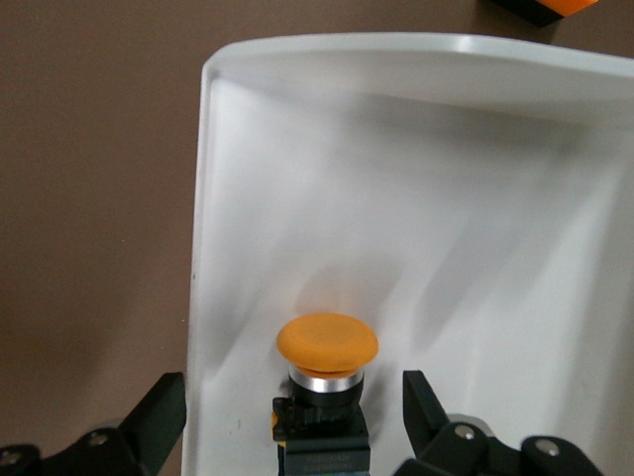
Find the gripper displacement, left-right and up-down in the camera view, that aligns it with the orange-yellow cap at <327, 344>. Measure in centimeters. right 1.4 cm, up 2.0 cm
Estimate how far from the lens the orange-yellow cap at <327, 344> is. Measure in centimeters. approx. 15.0 cm
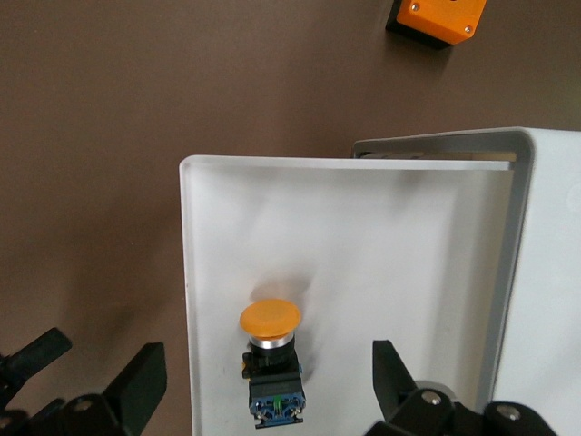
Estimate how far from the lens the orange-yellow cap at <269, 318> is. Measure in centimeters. approx. 22.2 cm
